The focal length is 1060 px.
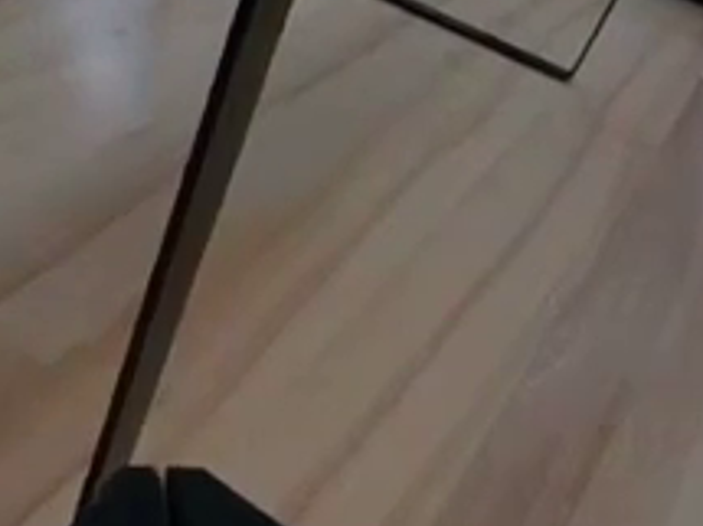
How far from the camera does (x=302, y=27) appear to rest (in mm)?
461

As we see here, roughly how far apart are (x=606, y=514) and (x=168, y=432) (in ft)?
0.363

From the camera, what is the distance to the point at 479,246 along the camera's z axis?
0.362 metres

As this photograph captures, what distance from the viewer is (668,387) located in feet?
1.095

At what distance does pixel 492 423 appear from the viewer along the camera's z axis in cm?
28.9

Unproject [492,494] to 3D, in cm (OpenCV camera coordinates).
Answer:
(3.2, 5.6, 26.6)

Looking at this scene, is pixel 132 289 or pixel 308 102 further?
pixel 308 102

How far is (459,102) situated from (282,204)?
0.133m

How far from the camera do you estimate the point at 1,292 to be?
25.8 centimetres

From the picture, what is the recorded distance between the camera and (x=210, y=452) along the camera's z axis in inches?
9.49

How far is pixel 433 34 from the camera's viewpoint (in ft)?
1.644

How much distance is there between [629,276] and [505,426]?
0.108m

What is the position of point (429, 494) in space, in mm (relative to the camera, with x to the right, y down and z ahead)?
(17, 55, 258)

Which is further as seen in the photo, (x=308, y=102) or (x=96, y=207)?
(x=308, y=102)

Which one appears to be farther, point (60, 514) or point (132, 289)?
point (132, 289)

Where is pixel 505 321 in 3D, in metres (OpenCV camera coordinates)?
(0.043, 0.018, 0.331)

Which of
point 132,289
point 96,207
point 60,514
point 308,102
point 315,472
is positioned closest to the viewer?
point 60,514

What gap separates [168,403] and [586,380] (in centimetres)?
13.0

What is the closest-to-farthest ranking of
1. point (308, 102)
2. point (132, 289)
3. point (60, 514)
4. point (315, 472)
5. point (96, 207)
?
point (60, 514) → point (315, 472) → point (132, 289) → point (96, 207) → point (308, 102)

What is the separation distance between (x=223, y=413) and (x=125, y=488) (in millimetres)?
159

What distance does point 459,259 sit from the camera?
1.156 ft

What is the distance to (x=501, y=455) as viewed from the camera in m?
0.280

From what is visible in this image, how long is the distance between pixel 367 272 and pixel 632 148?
18.2 centimetres
